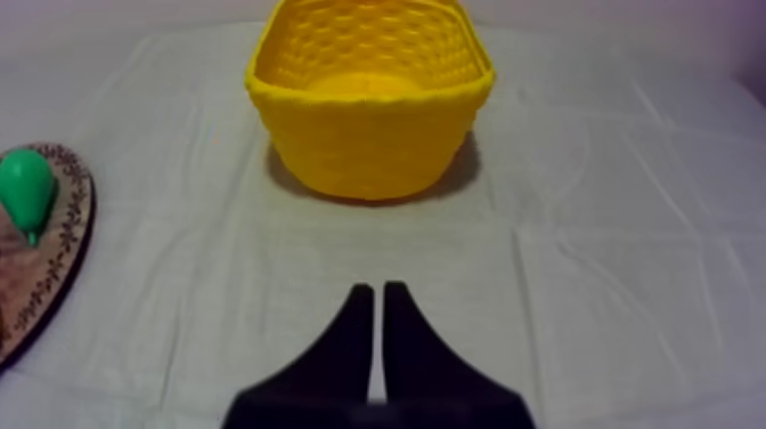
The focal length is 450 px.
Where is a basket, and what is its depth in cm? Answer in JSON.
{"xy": [371, 102], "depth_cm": 25.9}
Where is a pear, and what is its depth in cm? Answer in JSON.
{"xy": [25, 188], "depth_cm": 27.7}
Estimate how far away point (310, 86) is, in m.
0.425
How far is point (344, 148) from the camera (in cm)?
29.1
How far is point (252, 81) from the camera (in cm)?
26.9
